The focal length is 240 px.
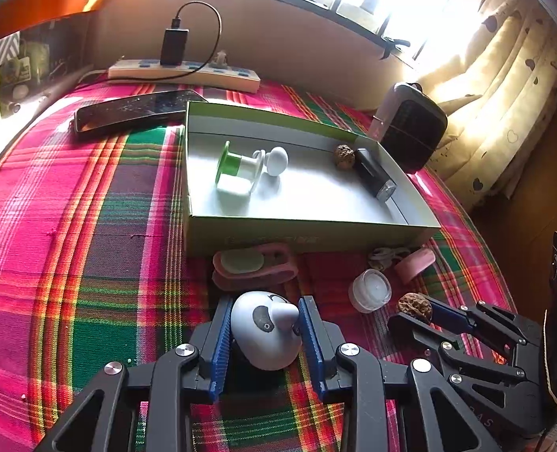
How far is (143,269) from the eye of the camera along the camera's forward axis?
12.0 cm

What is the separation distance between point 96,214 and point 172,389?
13.1 centimetres

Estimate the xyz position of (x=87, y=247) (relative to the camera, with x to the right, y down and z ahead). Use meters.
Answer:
(-0.114, 0.011, 0.113)

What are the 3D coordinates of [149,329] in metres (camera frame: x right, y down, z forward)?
(-0.064, 0.051, 0.101)

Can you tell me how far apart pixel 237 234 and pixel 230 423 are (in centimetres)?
9.8

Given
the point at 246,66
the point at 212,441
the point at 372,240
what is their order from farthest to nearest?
the point at 246,66, the point at 372,240, the point at 212,441

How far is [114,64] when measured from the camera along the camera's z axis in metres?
0.27

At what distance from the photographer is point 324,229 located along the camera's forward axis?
14.8 centimetres

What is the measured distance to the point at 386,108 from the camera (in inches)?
11.59

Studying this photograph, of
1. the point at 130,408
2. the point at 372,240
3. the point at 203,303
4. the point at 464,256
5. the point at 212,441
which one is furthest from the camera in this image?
the point at 464,256

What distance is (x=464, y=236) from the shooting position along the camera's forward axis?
32.3 cm

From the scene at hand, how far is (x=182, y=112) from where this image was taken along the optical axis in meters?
0.23

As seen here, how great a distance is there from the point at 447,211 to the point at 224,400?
43.1cm

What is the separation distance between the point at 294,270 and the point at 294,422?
0.09 metres

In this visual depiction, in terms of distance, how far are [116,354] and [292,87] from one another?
21.87 inches

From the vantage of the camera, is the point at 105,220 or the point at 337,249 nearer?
the point at 105,220

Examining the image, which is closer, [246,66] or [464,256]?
[464,256]

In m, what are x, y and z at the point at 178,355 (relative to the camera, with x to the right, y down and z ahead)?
(-0.034, 0.044, 0.069)

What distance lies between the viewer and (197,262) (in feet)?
0.45

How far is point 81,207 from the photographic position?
0.415 feet

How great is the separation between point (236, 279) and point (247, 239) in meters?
0.03

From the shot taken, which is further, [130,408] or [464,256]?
[464,256]

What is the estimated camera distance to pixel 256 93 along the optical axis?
37.1 centimetres
